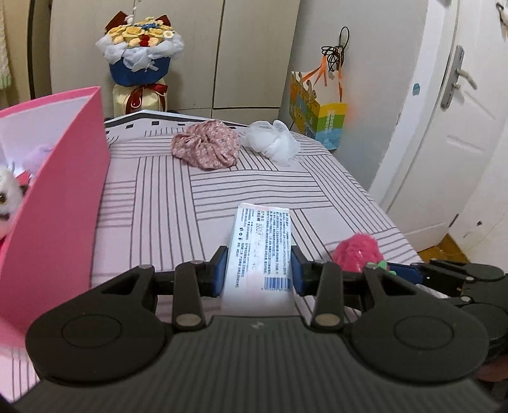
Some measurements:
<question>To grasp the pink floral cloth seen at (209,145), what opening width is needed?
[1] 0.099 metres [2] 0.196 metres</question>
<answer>1</answer>
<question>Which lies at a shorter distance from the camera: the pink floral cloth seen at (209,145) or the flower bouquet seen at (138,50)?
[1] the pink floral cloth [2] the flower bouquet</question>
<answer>1</answer>
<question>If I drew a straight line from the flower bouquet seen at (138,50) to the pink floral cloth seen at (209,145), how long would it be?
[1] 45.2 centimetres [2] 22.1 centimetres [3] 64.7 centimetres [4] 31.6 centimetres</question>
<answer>1</answer>
